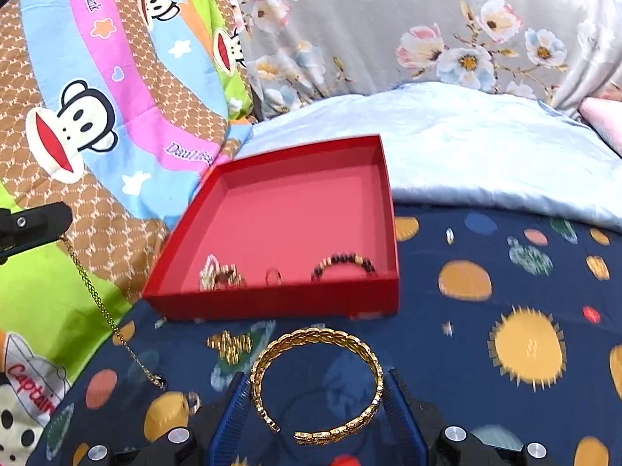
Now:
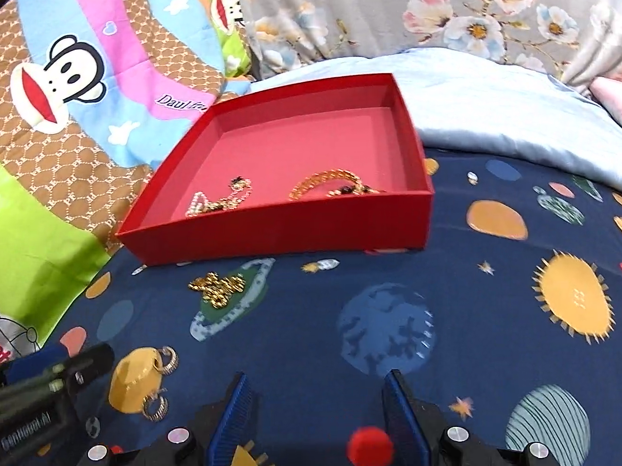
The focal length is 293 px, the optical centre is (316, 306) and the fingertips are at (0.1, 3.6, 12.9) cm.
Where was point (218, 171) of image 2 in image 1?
[225, 231]
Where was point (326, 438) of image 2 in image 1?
[314, 463]
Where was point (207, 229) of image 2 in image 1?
[220, 298]
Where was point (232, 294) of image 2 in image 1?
[243, 354]
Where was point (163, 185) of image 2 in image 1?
[178, 247]
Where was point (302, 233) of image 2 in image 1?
[298, 304]
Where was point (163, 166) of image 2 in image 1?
[177, 230]
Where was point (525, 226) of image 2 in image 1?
[491, 284]
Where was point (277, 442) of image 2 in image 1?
[278, 465]
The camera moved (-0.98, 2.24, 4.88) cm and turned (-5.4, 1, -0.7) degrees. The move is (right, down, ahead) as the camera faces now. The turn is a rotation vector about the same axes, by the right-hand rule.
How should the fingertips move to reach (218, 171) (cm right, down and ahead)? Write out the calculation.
In image 1: (225, 231)
Lens distortion: too large to triangulate
Estimated depth: about 28.7 cm
Right of the camera: about -11.0 cm
Down from the camera: about -15.0 cm
From the fingertips = (right, down, depth) - fingertips = (-11.0, -15.0, 28.7) - (0.1, 3.6, 12.9) = (-11.1, -18.6, 15.8) cm
Is that point where the fingertips would close? no
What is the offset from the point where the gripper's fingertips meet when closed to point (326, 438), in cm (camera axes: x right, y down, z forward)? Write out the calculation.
In image 1: (314, 463)
Lens distortion: too large to triangulate
Estimated depth: about 11.8 cm
Right of the camera: about 0.4 cm
Down from the camera: about 5.7 cm
From the fingertips = (right, down, depth) - fingertips = (0.4, 5.7, 11.8) - (0.1, 3.6, 12.9) = (0.3, 2.1, -1.1) cm
Is that point where the fingertips would close? maybe
